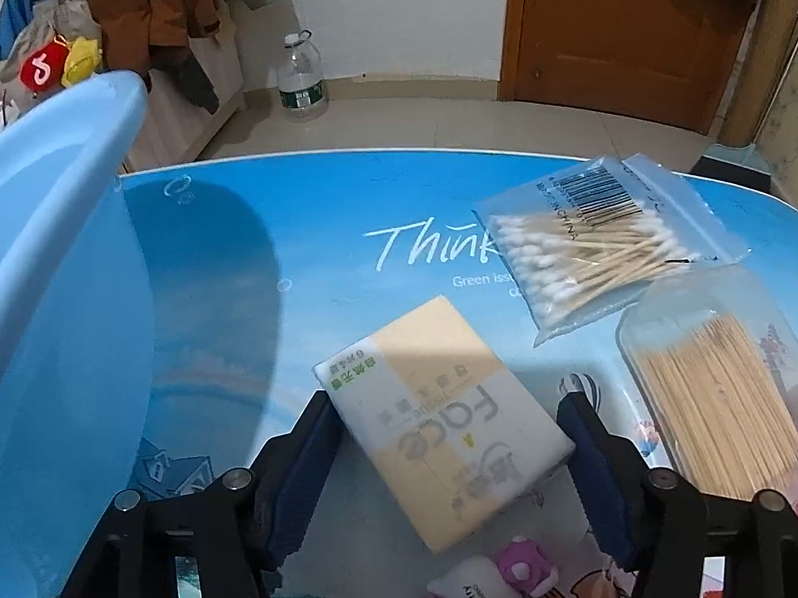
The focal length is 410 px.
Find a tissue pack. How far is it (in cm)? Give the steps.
Location: (445, 430)
Opposite edges: (372, 464), (508, 368)
Span in the image = sqrt((508 - 372)**2 + (464 - 368)**2) = 166 px
Physical span ~ 4.4 cm
Distance from the camera = focal length * physical span / span in the image = 410 * 4.4 / 166 = 10.9 cm
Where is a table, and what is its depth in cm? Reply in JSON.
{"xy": [294, 269], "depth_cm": 16.8}
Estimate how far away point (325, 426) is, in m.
0.10
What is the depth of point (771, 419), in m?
0.12
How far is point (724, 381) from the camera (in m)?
0.13
